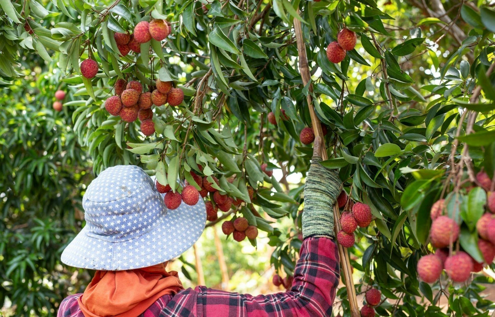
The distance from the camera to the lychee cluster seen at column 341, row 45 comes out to 1.44 m.
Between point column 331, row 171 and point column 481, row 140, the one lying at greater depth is point column 331, row 171.
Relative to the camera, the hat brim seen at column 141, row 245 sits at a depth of 1.51 m.
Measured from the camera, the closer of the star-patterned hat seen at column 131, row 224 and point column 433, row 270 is point column 433, row 270.
